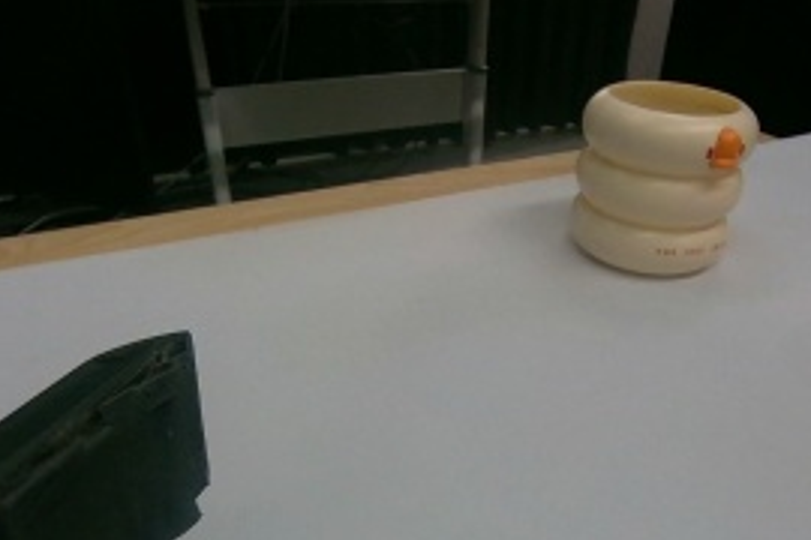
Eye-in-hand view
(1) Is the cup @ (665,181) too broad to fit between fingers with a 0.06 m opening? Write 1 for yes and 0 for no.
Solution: 1
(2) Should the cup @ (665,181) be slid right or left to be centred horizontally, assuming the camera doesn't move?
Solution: left
